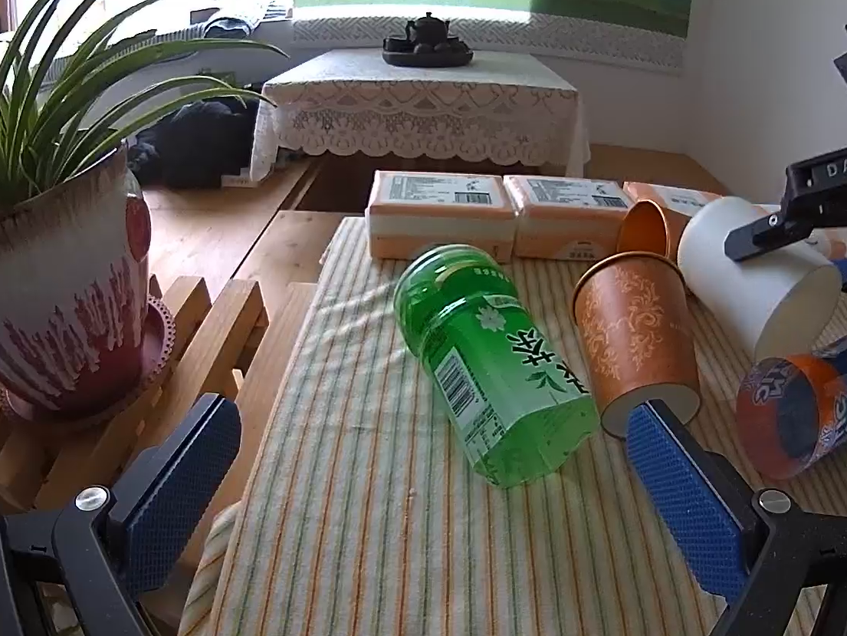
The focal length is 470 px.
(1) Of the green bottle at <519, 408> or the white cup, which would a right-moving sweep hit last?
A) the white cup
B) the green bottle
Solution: A
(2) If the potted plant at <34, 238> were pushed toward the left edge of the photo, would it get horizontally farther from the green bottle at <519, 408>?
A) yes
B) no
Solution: A
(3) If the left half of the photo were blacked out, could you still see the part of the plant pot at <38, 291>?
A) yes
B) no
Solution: B
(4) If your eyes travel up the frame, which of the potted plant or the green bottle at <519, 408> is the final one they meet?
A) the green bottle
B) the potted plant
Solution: B
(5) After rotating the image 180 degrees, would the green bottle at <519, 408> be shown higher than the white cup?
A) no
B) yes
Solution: B
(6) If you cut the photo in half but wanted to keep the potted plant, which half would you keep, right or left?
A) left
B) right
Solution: A
